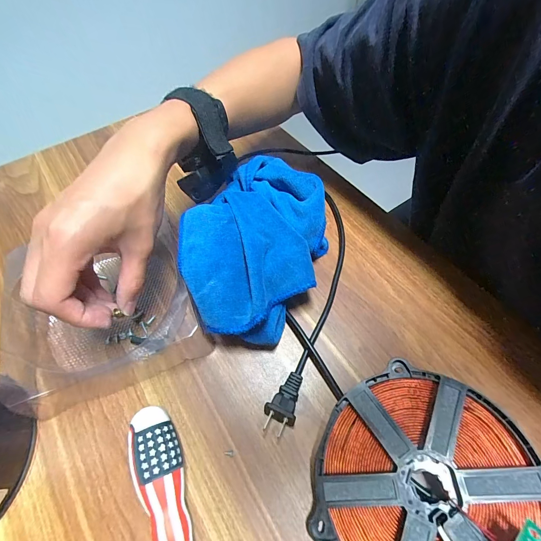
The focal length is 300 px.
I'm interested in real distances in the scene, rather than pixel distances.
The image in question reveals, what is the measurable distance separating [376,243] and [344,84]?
172 millimetres

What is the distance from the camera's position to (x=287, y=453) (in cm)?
24.6

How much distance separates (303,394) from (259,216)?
17.4 centimetres

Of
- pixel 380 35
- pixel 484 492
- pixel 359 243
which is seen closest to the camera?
pixel 484 492

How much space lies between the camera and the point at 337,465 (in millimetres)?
233

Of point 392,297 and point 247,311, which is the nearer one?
point 247,311

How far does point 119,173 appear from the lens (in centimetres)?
21.8

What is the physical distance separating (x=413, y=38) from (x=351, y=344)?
0.256 meters

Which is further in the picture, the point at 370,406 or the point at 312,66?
the point at 312,66

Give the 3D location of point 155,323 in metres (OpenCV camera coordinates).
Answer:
(-0.118, 0.054, 0.305)

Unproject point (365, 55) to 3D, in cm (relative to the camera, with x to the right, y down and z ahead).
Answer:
(8.2, -18.5, 25.5)

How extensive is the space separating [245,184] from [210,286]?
0.135 m

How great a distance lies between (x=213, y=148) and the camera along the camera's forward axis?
264 mm

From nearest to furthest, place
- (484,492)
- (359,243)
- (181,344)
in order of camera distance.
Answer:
(484,492), (181,344), (359,243)

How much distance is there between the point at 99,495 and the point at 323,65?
430 mm

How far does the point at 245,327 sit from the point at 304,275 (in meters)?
0.074

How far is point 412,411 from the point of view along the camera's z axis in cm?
24.5

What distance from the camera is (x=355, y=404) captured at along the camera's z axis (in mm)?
248

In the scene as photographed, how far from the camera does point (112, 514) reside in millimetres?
228

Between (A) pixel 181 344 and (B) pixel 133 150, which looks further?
(A) pixel 181 344

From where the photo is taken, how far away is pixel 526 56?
0.173 m

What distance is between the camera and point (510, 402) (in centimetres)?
26.1

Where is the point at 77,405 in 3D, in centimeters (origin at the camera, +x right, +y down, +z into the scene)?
(-17.6, 12.2, 26.9)
